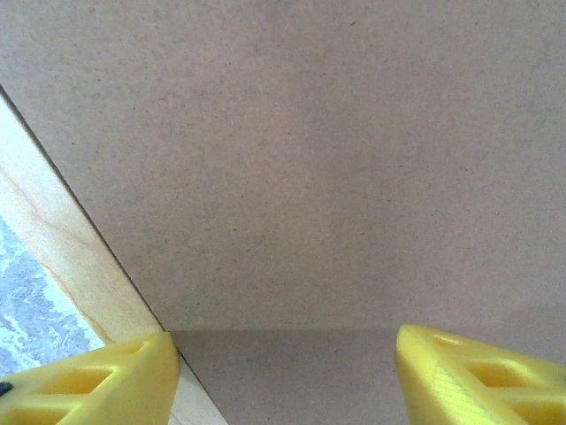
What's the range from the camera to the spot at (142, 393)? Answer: 0.072 m
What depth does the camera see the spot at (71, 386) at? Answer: 0.071 m
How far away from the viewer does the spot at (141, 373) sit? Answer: 0.072 m
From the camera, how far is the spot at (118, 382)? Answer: 0.064 m
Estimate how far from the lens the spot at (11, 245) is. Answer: 0.090 m
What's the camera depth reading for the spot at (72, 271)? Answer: 0.087 m
